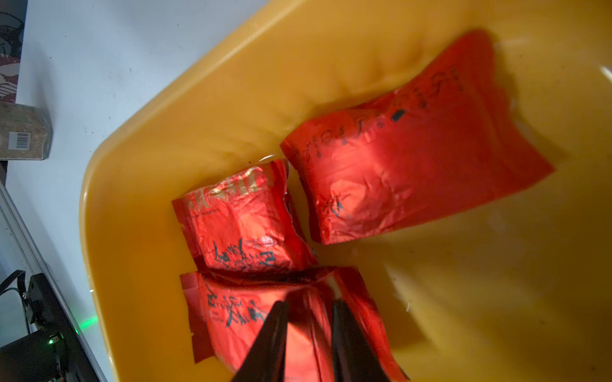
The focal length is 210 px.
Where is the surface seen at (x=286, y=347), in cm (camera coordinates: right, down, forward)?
(-0.9, 6.3, 9.0)

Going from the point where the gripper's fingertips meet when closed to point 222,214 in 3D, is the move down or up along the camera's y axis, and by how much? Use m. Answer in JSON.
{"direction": "up", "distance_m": 0.038}

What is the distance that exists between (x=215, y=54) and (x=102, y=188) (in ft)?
0.290

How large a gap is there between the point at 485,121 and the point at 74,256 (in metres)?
0.417

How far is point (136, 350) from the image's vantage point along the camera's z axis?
0.119 metres

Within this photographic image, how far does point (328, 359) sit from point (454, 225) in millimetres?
76

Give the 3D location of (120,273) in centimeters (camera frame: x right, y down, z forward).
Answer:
(-10.6, 4.5, 12.1)

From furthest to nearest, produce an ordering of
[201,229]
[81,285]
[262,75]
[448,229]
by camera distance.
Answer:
[81,285] > [201,229] > [448,229] > [262,75]

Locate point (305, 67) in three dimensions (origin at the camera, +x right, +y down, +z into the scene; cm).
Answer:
(0.0, -4.2, 7.9)

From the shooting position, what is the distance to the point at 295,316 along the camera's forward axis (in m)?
0.086

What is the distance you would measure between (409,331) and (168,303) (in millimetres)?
143

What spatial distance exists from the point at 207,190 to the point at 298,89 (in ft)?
0.218

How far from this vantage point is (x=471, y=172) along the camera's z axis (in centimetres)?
7.3

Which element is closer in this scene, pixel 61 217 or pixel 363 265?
pixel 363 265

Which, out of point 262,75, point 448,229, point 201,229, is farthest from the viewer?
point 201,229

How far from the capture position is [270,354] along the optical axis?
0.222ft

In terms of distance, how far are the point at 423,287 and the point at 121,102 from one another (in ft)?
0.884

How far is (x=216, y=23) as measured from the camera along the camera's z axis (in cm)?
14.2

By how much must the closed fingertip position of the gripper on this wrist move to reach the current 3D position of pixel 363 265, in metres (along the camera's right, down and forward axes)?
(0.030, -0.012, 0.020)

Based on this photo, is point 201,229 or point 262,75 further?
point 201,229

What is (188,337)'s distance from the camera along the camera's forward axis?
0.136m

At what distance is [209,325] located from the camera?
4.94 inches

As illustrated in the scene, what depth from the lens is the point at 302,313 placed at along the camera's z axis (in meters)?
0.086

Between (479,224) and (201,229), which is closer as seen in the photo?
(479,224)

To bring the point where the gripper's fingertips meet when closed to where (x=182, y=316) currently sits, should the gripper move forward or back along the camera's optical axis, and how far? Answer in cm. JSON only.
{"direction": "forward", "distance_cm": 4.3}

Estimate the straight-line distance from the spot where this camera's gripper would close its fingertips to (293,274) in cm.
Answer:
1.6

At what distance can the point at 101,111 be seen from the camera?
0.209m
